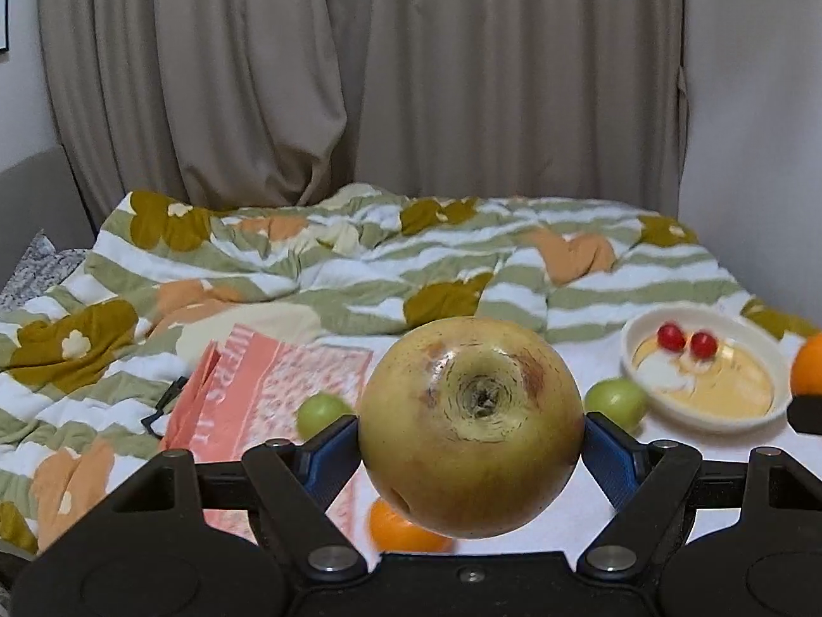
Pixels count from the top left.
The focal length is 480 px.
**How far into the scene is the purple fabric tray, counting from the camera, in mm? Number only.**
Not visible.

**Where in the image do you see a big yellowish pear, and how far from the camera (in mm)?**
(470,427), 117 mm

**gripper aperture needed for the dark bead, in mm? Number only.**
No dark bead in this image.

